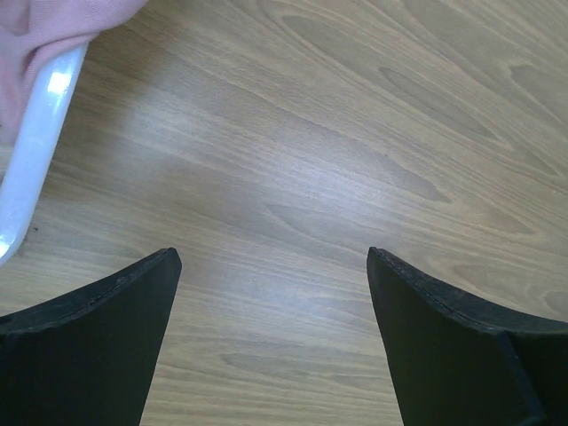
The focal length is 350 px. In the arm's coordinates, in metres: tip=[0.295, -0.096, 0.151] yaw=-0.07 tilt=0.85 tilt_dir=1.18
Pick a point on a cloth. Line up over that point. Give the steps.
Cloth: pixel (38, 28)
Where the gripper would land: (221, 222)
Gap right in the image ≈ -0.090 m
Gap up in the image ≈ 0.094 m
Image right, in the arm's axes = (cos(yaw), sin(yaw)) = (cos(-0.07), sin(-0.07)) = (0.998, -0.070)
Image up, in the arm's axes = (-sin(yaw), cos(yaw)) = (0.070, 0.998)
Move = gap right · image right + gap up · image up = -0.090 · (0.998, -0.070) + 0.094 · (0.070, 0.998) = (-0.083, 0.100) m
Target = tip + move = (0.295, -0.096) + (-0.083, 0.100) = (0.212, 0.004) m
Distance to move = √((-0.083)² + 0.100²) = 0.130 m
Lined up before the move (within 0.02 m)? 0.130 ≥ 0.02, so no
